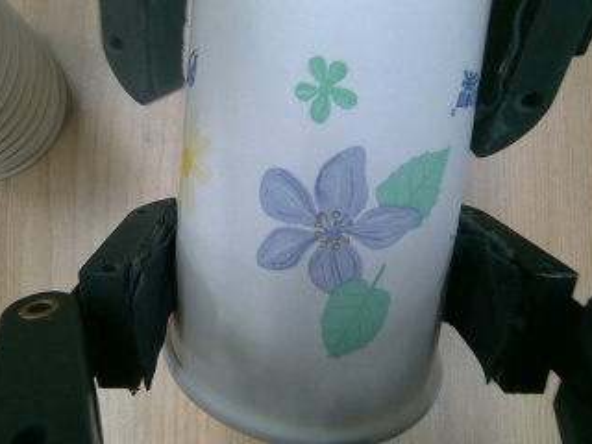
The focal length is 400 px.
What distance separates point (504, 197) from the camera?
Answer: 185 millimeters.
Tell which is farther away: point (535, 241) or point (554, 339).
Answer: Point (535, 241).
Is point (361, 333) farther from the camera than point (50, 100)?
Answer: Nope.
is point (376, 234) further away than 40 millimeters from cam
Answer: Yep.
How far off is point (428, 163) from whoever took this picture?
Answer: 63 millimeters.
